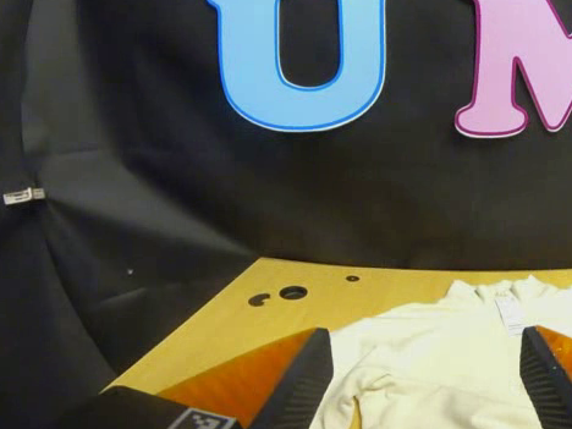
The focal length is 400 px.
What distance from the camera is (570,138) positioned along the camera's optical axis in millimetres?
482

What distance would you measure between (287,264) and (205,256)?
0.659 ft

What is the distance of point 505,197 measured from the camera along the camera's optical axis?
0.585m

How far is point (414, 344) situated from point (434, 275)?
0.797 feet

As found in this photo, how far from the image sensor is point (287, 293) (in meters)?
0.748

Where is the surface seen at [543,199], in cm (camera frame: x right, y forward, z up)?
(43.0, 55.9, 1.8)

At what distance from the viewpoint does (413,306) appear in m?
0.636

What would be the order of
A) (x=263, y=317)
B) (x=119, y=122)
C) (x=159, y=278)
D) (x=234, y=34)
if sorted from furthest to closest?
(x=159, y=278) > (x=119, y=122) > (x=263, y=317) > (x=234, y=34)

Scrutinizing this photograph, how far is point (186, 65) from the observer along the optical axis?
67.8 cm

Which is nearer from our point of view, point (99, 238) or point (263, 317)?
point (263, 317)

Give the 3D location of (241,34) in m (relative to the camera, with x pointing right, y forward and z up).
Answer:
(-0.096, 0.598, 0.329)

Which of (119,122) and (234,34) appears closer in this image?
(234,34)

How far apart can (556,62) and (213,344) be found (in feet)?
2.403

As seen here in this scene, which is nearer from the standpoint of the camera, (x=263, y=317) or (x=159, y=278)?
(x=263, y=317)

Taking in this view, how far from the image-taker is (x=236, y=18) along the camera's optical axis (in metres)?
0.587

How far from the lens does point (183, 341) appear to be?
62.4 centimetres

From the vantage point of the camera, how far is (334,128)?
2.097 ft

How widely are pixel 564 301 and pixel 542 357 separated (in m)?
0.586

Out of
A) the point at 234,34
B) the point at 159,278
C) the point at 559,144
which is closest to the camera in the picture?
the point at 559,144

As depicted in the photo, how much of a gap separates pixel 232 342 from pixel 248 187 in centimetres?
33.9

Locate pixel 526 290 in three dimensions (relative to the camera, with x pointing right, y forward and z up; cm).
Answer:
(41.3, 59.6, -17.1)

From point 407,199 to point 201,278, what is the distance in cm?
53.9

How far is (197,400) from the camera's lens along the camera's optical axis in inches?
4.25
